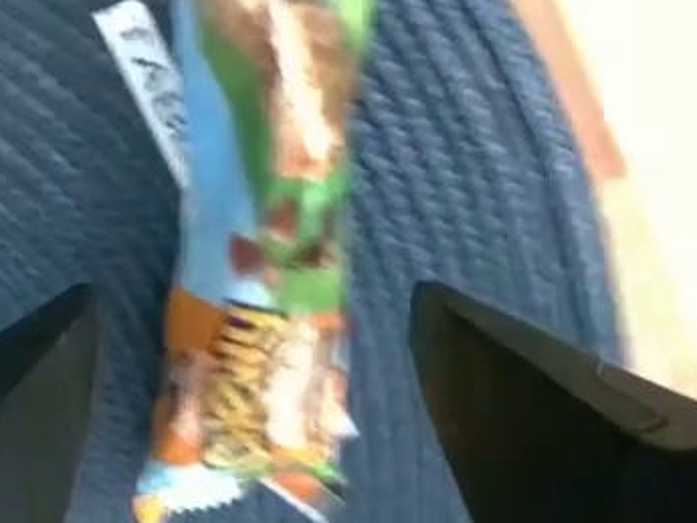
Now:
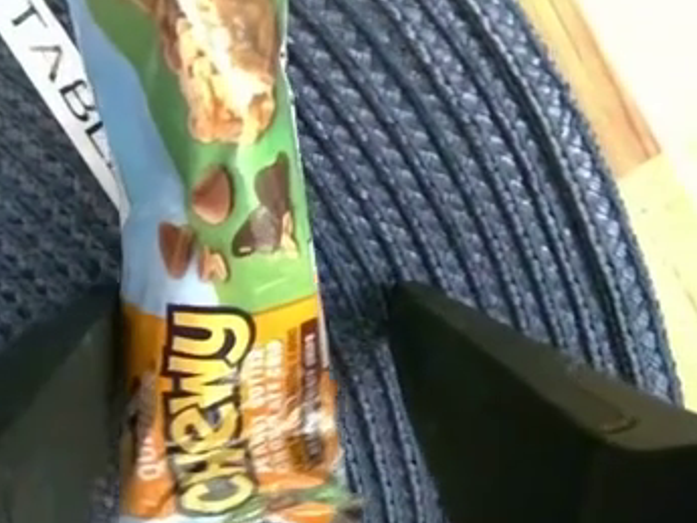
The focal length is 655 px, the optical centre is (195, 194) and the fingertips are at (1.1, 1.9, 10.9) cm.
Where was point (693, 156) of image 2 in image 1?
[654, 174]
